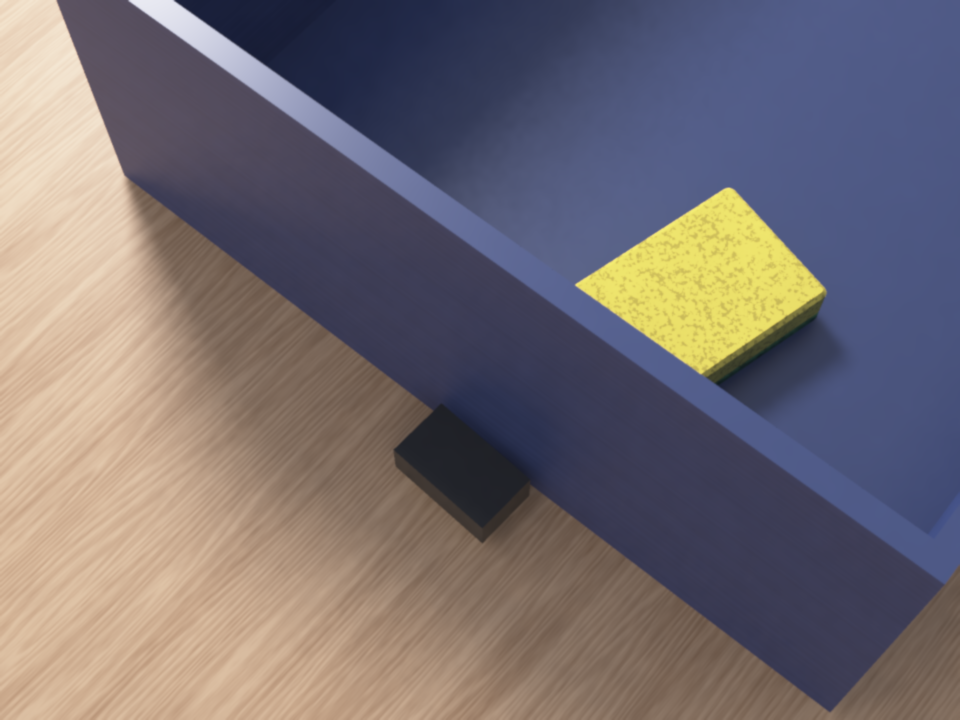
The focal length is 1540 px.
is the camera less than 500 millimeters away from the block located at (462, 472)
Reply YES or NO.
NO
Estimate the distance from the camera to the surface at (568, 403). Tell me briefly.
560 millimeters.
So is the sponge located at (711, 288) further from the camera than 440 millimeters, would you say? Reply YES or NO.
YES
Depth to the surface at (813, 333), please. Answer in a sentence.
It's about 686 millimeters away.
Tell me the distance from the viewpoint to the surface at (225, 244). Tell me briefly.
Estimated at 699 millimeters.
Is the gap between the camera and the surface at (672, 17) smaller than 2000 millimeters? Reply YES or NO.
YES
